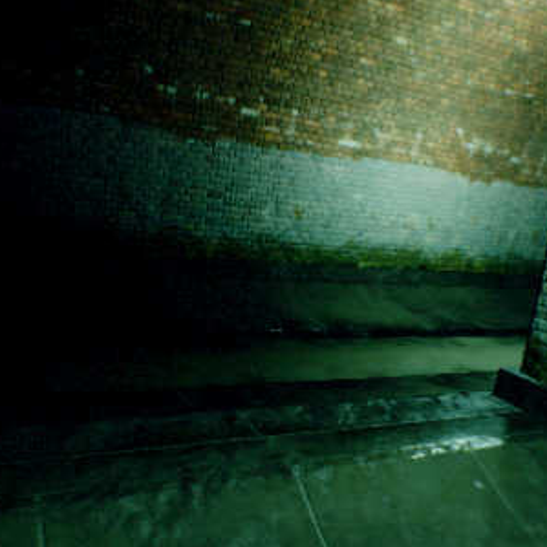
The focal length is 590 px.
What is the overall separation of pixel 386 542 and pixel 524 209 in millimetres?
9022

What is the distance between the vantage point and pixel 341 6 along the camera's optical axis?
7.63m

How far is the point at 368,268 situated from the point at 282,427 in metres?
5.97

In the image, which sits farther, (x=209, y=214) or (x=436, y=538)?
(x=209, y=214)

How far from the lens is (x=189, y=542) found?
253 cm

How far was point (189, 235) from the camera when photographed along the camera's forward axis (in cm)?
795

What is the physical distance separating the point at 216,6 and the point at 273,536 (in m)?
6.30

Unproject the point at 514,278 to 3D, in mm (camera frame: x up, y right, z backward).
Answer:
(-141, 4444, -10722)

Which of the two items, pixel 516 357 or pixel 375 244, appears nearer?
pixel 516 357

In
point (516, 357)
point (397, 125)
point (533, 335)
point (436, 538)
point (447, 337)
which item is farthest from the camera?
point (397, 125)

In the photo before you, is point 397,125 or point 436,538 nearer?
point 436,538

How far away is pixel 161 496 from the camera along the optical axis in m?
2.65

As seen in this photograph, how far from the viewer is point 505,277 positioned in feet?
34.8

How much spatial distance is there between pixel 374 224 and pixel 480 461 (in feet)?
19.8

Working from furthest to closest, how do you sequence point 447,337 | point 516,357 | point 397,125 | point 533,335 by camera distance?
1. point 397,125
2. point 447,337
3. point 516,357
4. point 533,335

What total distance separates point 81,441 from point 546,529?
2.64 metres

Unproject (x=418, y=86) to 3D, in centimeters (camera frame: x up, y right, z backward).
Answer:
(270, 213, -882)

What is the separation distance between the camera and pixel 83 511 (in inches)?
97.8

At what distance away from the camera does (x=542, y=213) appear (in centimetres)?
1079

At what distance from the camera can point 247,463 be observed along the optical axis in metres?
3.03

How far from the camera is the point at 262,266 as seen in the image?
841cm

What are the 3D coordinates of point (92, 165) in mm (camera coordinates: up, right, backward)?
(1273, -2185, -7238)

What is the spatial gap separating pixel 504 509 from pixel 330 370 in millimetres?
3075
